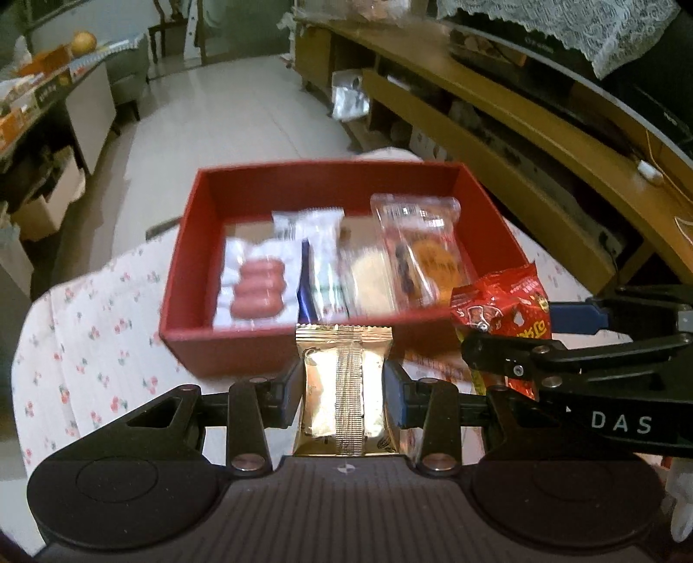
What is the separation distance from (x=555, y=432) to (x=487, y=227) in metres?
0.267

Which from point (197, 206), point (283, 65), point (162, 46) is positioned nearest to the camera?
point (197, 206)

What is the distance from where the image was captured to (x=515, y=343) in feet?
0.388

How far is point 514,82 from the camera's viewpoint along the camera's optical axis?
446 mm

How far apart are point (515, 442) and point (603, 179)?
0.374m

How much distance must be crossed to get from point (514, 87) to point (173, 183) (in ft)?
2.992

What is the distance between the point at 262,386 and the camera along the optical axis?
0.103 meters

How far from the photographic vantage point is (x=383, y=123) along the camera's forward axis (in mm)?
776

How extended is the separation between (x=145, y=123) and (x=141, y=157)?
0.385 meters

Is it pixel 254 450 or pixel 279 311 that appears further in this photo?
pixel 279 311

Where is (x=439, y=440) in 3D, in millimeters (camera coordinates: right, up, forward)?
(22, -35, 68)

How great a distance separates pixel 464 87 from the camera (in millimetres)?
399

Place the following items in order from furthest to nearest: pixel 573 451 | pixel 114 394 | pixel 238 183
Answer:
pixel 238 183 → pixel 114 394 → pixel 573 451

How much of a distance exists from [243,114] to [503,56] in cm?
99.5

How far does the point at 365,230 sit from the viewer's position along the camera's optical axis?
13.38 inches

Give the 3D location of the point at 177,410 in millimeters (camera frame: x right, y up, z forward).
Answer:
(-46, -32, 76)

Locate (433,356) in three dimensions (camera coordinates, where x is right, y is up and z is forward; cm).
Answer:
(7.1, -5.2, 25.7)

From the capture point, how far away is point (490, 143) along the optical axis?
0.461m

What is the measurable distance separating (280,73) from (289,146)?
976mm

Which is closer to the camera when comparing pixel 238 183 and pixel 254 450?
pixel 254 450

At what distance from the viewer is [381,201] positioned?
0.995 feet

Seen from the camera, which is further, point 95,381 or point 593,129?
point 593,129

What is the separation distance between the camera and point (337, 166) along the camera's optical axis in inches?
11.95
